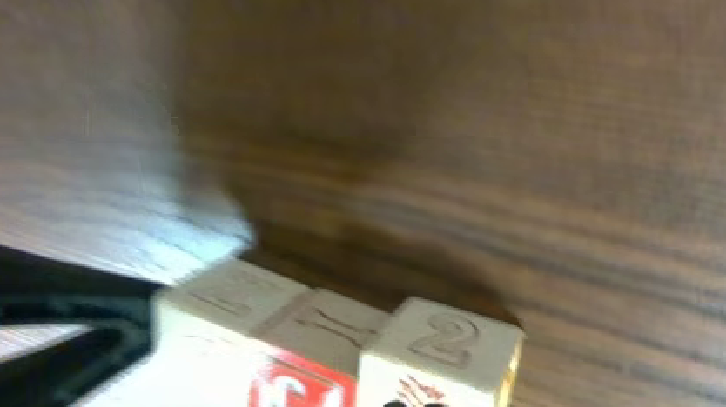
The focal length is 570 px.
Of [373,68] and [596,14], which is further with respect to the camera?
[373,68]

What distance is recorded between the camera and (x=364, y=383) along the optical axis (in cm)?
12.5

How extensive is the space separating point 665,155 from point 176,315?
0.123 metres

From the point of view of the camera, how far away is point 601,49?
0.114 m

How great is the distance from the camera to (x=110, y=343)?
153 mm

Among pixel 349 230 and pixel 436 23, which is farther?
pixel 349 230

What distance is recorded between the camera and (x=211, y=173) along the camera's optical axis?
17.2 cm

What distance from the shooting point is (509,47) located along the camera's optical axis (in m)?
0.123

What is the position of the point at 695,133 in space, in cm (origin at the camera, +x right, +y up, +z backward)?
(6.8, 1.4, -11.0)

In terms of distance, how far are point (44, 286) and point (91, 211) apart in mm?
71

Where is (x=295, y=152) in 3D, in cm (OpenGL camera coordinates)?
(-1.8, 1.4, -15.6)

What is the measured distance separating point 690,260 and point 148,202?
157 millimetres

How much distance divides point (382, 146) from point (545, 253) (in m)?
0.048

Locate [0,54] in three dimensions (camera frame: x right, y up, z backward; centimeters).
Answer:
(-12.1, 5.0, -20.1)

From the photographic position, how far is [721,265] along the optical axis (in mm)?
113

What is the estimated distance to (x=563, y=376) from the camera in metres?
0.137

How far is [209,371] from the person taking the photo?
14.8 centimetres

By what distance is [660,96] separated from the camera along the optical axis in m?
0.111

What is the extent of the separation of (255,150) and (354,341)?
61 millimetres

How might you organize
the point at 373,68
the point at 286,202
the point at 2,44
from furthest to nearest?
1. the point at 2,44
2. the point at 286,202
3. the point at 373,68

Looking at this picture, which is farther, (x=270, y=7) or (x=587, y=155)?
(x=270, y=7)

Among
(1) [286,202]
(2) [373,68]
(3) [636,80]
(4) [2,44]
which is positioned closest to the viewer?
(3) [636,80]
